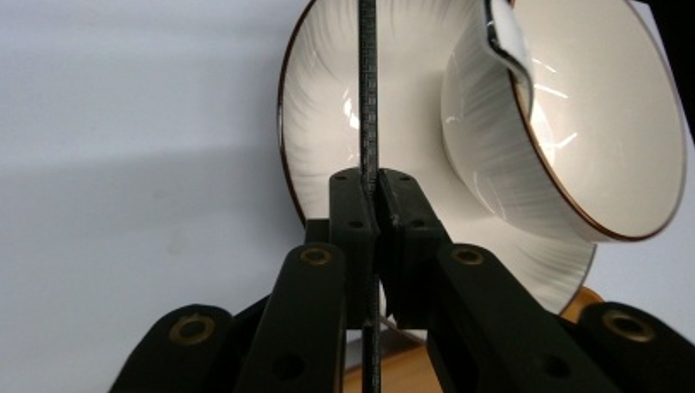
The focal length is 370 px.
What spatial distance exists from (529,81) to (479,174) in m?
0.041

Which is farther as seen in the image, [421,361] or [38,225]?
[421,361]

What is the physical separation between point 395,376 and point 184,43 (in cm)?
16.4

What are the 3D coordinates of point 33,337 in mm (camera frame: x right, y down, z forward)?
(-97, 44, 113)

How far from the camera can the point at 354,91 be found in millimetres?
169

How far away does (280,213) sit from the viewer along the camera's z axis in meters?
0.155

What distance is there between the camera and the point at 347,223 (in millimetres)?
80

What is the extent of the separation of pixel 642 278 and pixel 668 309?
35 mm

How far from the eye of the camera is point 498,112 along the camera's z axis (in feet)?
0.409

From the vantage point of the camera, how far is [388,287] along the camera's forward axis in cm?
8.4

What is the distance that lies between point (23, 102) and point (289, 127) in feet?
0.290

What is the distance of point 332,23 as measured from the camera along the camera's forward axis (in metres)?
0.154

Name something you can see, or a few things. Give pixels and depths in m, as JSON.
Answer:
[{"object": "thin black chopstick", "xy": [368, 83], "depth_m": 0.099}]

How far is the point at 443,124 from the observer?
0.160 m

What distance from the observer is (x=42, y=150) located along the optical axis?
0.403 feet

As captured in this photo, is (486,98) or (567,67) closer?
(486,98)

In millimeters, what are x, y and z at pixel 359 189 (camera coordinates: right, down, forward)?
(3, -2, 98)
